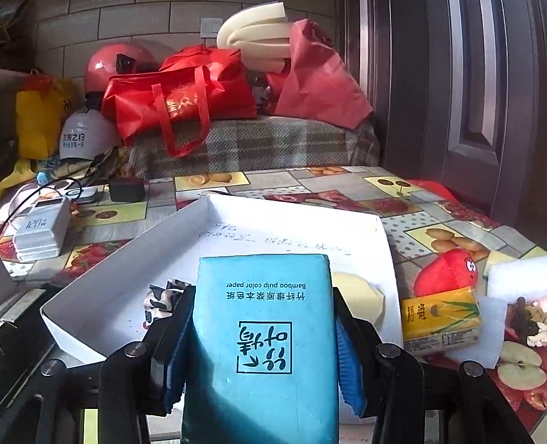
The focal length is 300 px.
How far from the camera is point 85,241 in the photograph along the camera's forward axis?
1.149 feet

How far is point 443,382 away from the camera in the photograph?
0.07m

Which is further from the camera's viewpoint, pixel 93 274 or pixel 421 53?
pixel 421 53

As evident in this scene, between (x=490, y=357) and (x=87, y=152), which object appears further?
(x=87, y=152)

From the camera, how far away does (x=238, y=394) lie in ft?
0.25

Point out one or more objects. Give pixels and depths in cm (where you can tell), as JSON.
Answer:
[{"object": "rope toy", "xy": [533, 323]}, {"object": "blue tissue pack", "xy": [262, 352], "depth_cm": 8.4}, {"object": "white box", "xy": [111, 284], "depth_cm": 24.2}, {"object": "phone", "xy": [0, 356]}, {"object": "power bank", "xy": [41, 227], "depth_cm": 29.6}, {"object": "white foam block", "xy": [521, 277]}]

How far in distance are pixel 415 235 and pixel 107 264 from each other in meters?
0.41

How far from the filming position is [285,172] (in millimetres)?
688

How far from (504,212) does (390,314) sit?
704 millimetres

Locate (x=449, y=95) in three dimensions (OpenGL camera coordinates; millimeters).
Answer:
(570, 405, -766)

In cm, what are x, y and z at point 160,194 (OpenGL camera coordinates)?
(-22.1, 5.5, -55.1)

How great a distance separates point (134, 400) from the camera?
5.4cm

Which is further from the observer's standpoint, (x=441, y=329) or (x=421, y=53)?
(x=421, y=53)

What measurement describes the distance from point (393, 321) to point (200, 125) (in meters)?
0.66

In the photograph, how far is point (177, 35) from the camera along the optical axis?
2.868 feet

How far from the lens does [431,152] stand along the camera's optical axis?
2.927ft

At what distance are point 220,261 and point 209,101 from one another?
0.66 meters

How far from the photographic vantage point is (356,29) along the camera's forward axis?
855 mm
